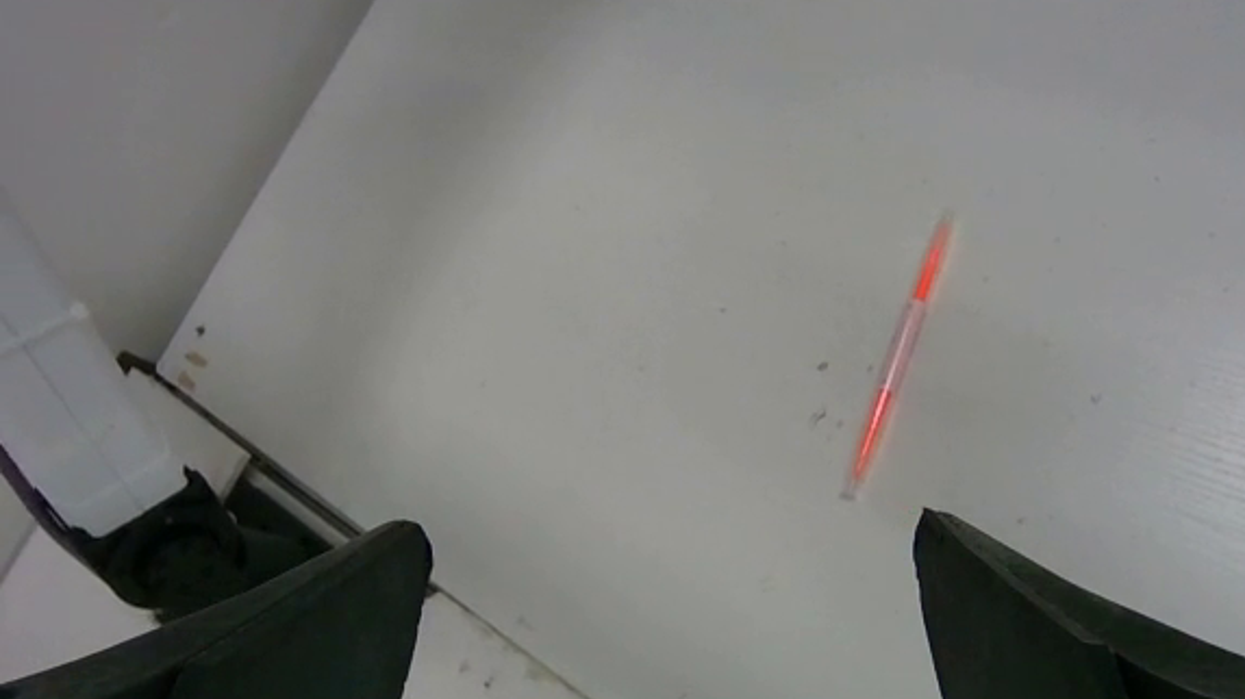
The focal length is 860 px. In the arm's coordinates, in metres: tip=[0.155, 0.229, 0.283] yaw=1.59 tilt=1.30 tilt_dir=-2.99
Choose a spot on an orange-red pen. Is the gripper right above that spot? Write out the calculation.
Orange-red pen: at (909, 326)
Where the gripper would land: (948, 680)
Offset right in the picture ≈ 0.003 m
Offset up in the picture ≈ 0.168 m
Picture right, in the arm's axes = (cos(yaw), sin(yaw)) = (cos(1.59), sin(1.59)) = (-0.019, 1.000)
Picture up, in the arm's axes = (-sin(yaw), cos(yaw)) = (-1.000, -0.019)
Move = offset right × picture right + offset up × picture up = 0.003 × (-0.019, 1.000) + 0.168 × (-1.000, -0.019) = (-0.168, 0.000) m
Goal = tip + move = (0.155, 0.229) + (-0.168, 0.000) = (-0.013, 0.229) m
Length of the move = √((-0.168)² + 0.000²) = 0.168 m
Lined up (within 0.02 m)? 0.168 ≥ 0.02, so no
